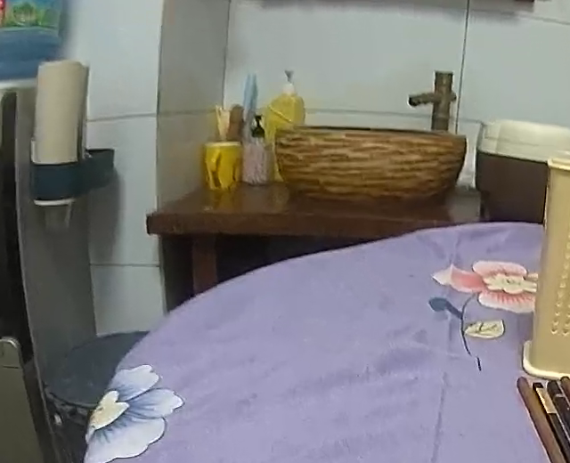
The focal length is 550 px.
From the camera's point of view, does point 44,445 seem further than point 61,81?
Yes

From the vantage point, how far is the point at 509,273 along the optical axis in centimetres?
58.8

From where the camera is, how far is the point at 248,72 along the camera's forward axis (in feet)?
4.531

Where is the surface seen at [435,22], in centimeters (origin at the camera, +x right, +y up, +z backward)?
(33.8, 53.8, -127.2)

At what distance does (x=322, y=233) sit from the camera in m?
0.945

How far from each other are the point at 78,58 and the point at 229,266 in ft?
1.768

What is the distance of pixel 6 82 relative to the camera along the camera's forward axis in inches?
34.23

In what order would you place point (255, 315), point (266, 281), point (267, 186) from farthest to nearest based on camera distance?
point (267, 186)
point (266, 281)
point (255, 315)

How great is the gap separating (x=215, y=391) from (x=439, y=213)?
0.697 meters

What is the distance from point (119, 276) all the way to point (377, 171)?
56.0 cm

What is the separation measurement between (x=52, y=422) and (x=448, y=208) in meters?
0.820

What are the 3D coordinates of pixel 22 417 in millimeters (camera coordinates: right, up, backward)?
(-499, -298, -886)

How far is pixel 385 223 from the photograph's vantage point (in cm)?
91.8

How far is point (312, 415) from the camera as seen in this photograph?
31.4 cm

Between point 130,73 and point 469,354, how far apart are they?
87.6cm

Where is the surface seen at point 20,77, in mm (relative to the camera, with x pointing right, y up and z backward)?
(-487, 300, -890)

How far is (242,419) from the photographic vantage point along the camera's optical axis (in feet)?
1.026

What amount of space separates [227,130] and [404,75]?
451 millimetres

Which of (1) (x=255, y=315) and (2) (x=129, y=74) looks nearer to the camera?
(1) (x=255, y=315)

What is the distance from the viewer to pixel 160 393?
345 mm

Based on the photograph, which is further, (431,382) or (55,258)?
(55,258)

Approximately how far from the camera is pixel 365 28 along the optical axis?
4.290 ft

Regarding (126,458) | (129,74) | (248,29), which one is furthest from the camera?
(248,29)
